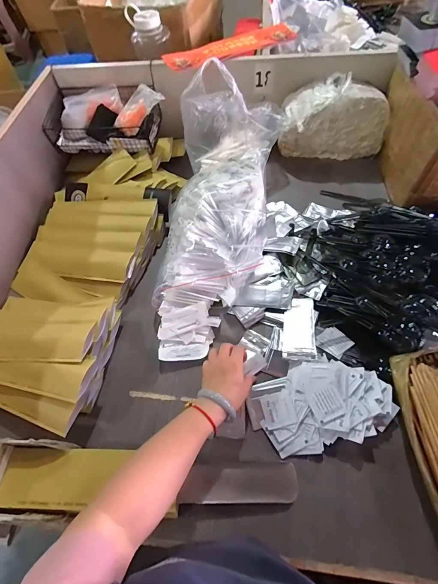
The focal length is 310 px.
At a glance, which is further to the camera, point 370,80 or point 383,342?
point 370,80

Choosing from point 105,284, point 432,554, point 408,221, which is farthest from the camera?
point 105,284

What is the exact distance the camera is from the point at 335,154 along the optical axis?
0.830 meters

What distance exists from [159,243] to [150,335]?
234 mm

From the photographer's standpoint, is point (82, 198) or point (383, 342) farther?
point (82, 198)

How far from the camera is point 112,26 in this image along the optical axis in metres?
0.867

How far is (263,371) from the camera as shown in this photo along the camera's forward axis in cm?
56.0

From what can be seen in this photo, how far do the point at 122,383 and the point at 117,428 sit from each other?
7.7 centimetres

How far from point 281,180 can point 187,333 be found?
50.1 centimetres

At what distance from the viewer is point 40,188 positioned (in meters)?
0.773

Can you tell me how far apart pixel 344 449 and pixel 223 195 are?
0.510m

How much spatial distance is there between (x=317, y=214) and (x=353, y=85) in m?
0.314

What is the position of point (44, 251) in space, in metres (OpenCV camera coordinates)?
(-0.406, -0.094, 0.713)

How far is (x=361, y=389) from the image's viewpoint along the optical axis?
492 mm

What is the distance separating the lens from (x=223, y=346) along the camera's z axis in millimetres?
538

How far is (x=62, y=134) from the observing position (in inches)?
32.19

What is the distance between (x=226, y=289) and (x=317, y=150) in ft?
1.635

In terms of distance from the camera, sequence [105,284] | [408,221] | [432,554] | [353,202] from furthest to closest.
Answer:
[353,202], [105,284], [408,221], [432,554]

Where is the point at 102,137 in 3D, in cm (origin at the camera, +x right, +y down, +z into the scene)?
(-31.4, -41.4, 82.2)

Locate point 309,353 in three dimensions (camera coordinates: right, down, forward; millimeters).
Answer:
(157, 106, 532)

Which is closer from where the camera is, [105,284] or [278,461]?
[278,461]

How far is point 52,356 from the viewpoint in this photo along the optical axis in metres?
0.527

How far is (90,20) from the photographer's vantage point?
2.840 ft
